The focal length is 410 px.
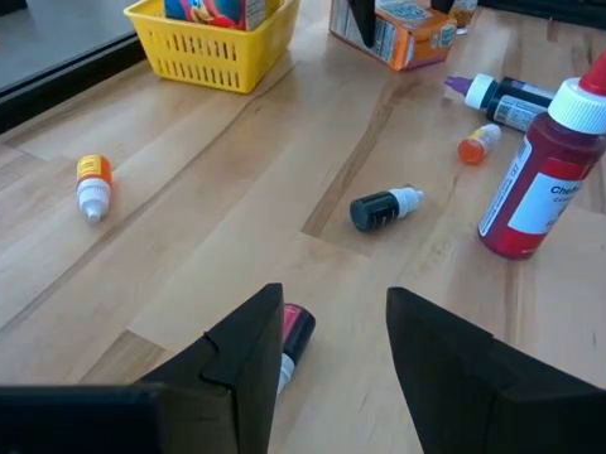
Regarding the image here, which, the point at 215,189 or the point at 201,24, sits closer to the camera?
the point at 215,189

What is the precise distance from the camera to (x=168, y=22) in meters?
0.338

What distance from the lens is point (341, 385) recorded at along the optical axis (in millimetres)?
171

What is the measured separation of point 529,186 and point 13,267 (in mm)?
271

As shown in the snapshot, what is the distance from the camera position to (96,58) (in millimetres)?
383

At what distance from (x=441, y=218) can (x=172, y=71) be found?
280 millimetres

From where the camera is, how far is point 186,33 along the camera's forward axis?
1.118 ft

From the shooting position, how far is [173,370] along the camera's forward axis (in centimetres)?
6.4

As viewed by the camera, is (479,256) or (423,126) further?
(423,126)

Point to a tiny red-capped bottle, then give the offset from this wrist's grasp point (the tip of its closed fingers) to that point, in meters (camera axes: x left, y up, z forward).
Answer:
(293, 331), offset (0.013, -0.027, 0.074)

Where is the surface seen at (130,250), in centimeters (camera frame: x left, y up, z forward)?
(9.2, -1.3, 21.8)

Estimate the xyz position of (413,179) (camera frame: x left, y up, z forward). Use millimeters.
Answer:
(-73, 31, 270)

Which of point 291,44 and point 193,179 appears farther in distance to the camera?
point 291,44

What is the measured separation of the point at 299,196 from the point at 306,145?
5.1 centimetres

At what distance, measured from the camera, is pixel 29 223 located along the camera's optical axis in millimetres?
225

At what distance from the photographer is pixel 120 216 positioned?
0.235 m

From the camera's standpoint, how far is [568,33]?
481mm

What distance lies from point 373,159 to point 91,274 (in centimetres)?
18.6
